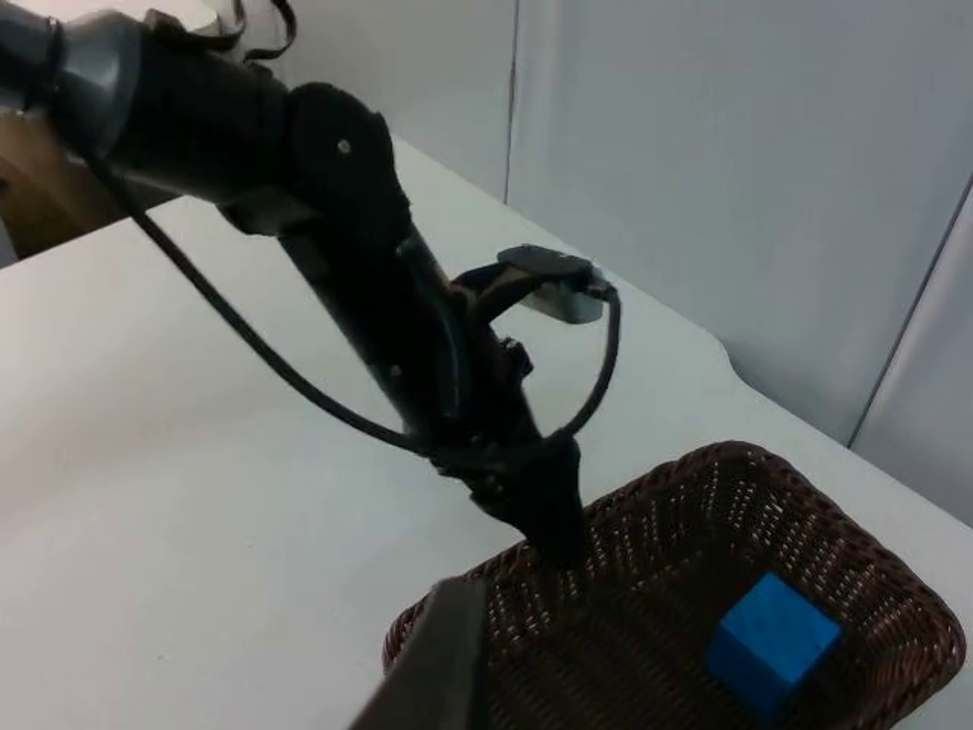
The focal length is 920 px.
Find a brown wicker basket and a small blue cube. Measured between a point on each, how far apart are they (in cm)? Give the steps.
Brown wicker basket: at (596, 645), depth: about 57.3 cm
Small blue cube: at (771, 637), depth: about 52.2 cm
Difference across the image: about 9.3 cm
Depth difference = 57.3 - 52.2 = 5.1 cm
Total distance = sqrt(difference across the image^2 + depth difference^2) = sqrt(9.3^2 + 5.1^2) = 10.6 cm
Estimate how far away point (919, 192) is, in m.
0.606
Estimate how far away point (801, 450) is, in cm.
71.8
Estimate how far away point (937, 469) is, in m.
0.706
